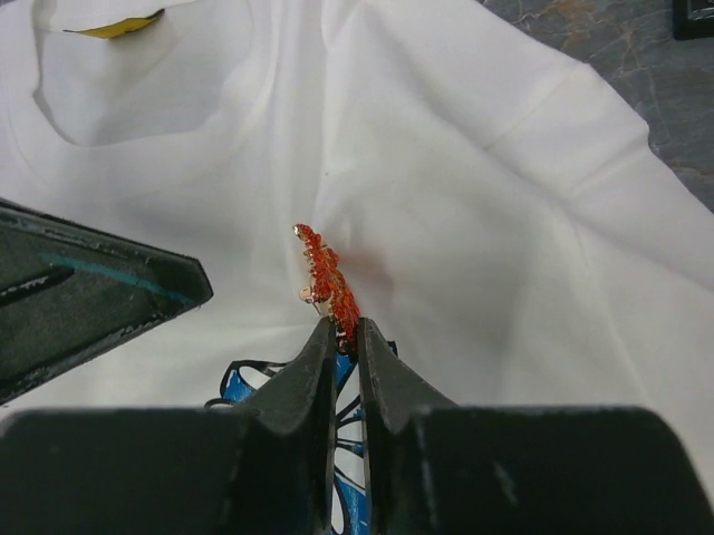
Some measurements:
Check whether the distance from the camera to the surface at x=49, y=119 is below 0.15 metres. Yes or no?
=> no
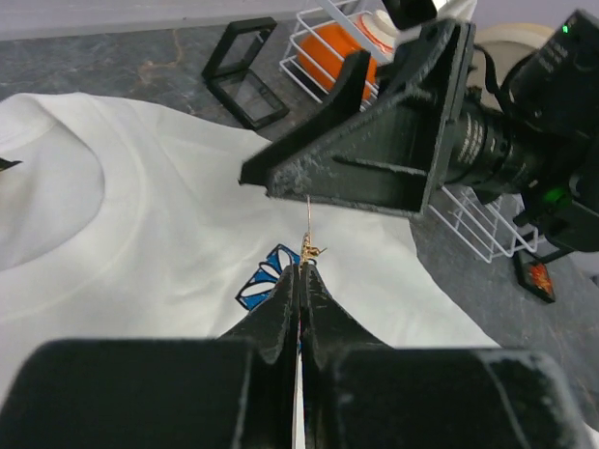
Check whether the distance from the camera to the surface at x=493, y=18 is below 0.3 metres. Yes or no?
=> no
